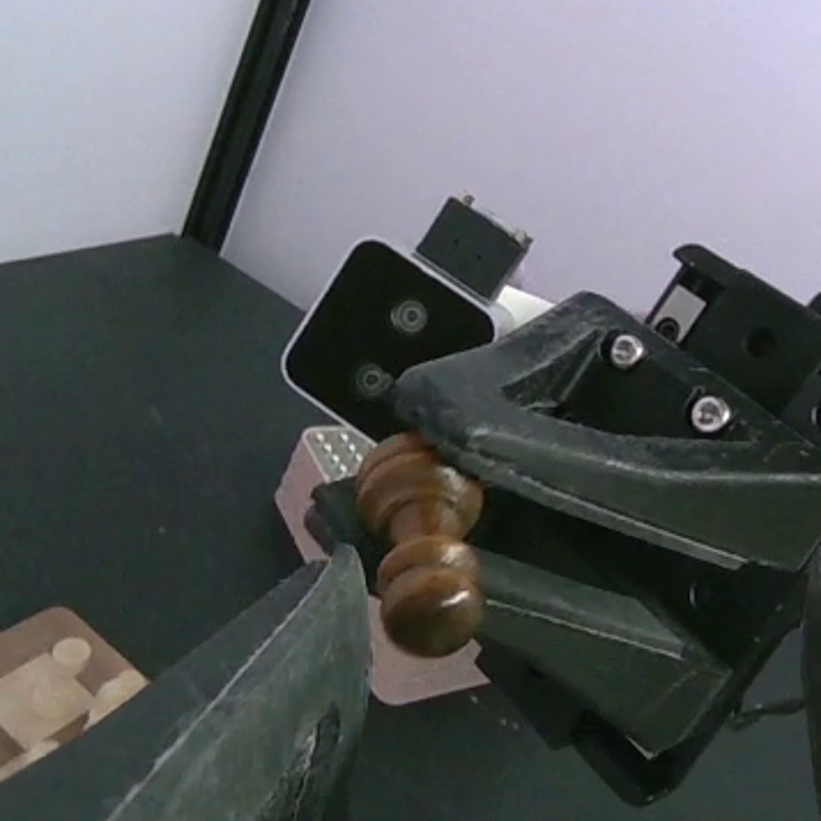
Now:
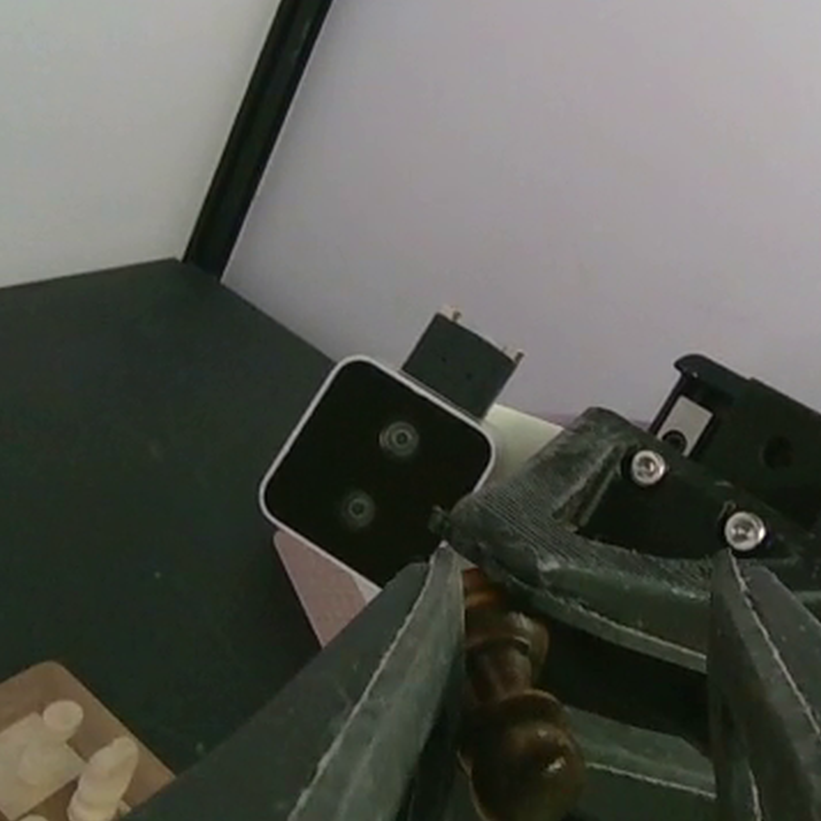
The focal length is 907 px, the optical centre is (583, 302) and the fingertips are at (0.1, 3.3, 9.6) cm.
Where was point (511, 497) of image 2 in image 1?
[461, 370]
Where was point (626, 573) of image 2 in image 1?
[561, 443]
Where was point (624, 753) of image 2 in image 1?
[562, 604]
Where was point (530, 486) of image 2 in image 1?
[488, 361]
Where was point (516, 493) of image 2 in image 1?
[469, 366]
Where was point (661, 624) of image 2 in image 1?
[596, 492]
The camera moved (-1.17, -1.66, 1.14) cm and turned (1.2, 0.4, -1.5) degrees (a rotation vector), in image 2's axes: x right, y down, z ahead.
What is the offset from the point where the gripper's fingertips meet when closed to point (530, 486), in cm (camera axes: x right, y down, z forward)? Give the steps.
Same point in image 1: (488, 361)
Lens distortion: small
With the camera's turn undone = (488, 361) rotated by (-1.2, -0.4, 1.5) degrees = (480, 378)
Shift in y = 378 - 486 = -108 px
Pixels from centre = 378 - 302 = 76 px
Depth = (focal length * move down - pixels from centre * move ahead) / shift = (907 * (-1.66) - 76 * 1.14) / (-108) = (-1505.62 - 86.64) / (-108) = -1592.26 / (-108) = 14.7 cm
Right of the camera = (x - centre x) * depth / focal length = (530 - 583) * 14.7 / 907 = -0.9 cm
Down from the camera = (y - centre y) * depth / focal length = (486 - 302) * 14.7 / 907 = 3.0 cm
Offset = (right, down, depth) - fingertips = (-0.9, 3.0, 14.7) - (0.1, 3.3, 9.6) = (-1.0, -0.3, 5.1) cm
Between the fingers? no
